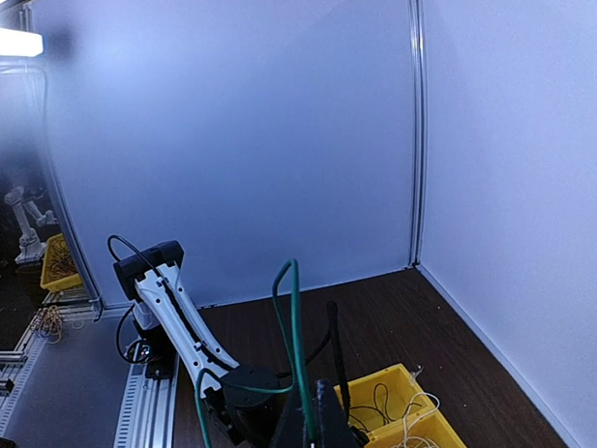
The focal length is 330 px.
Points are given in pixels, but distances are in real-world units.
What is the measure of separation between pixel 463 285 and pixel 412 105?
50.7 centimetres

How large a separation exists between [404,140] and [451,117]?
0.564ft

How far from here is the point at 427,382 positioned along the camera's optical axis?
59.0cm

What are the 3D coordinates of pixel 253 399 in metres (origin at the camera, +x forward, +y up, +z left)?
(0.282, -0.167, 0.044)

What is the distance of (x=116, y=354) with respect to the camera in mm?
715

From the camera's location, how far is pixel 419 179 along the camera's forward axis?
90.8 cm

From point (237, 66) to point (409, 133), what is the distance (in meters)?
0.50

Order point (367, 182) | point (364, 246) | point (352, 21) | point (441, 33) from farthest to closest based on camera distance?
point (364, 246) → point (367, 182) → point (352, 21) → point (441, 33)

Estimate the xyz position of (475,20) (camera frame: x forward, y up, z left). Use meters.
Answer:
(0.531, 0.430, -0.373)

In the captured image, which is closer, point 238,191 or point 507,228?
point 507,228

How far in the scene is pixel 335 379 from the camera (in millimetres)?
632

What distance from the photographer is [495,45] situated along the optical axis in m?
0.50

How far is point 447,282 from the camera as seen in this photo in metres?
0.86

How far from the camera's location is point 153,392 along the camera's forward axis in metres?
0.61

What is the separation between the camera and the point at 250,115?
2.499 ft

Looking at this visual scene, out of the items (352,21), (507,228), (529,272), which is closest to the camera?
(529,272)

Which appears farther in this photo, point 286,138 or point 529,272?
point 286,138

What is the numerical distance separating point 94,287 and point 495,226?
1.09m

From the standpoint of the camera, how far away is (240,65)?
2.326 feet

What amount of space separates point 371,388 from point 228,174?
1.935ft

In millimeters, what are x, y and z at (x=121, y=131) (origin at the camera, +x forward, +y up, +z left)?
(707, 227, 437)

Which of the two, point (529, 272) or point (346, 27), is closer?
point (529, 272)

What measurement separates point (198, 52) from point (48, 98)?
0.41 meters
